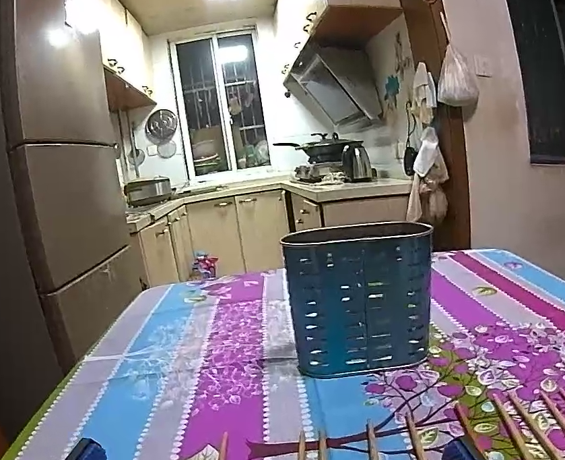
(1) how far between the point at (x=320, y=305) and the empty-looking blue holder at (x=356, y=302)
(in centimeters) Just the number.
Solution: 3.6
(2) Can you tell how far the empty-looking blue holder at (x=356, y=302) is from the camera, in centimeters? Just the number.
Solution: 39.2
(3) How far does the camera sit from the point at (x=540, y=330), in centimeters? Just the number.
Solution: 43.4
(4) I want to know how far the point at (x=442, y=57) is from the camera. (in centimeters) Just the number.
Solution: 151.3
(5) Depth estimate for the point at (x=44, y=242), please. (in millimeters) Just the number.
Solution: 820
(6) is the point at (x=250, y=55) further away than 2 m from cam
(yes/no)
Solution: yes
